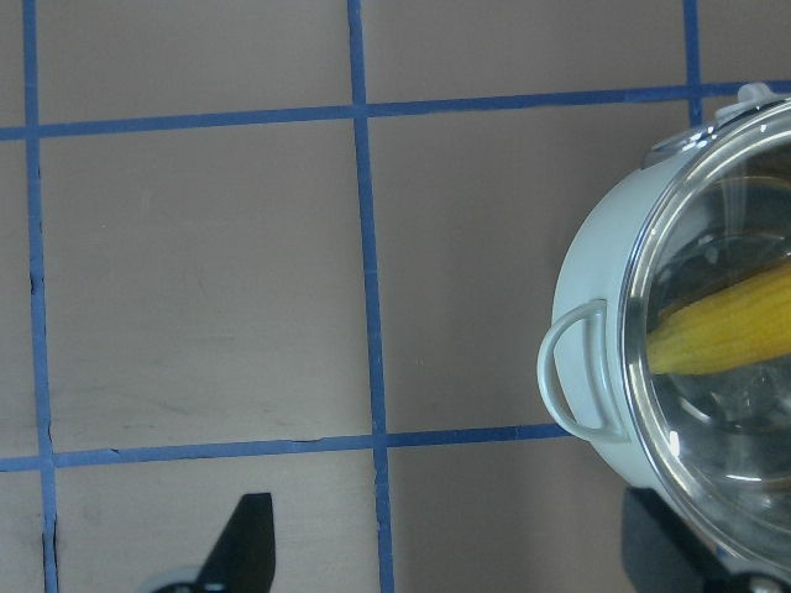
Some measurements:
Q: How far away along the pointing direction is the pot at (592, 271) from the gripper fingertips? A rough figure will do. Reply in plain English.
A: About 16 centimetres.
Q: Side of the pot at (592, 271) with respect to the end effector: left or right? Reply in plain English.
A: Looks like right.
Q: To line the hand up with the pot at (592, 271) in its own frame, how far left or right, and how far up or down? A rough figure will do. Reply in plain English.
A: The gripper should go 9 centimetres to the right and 6 centimetres up.
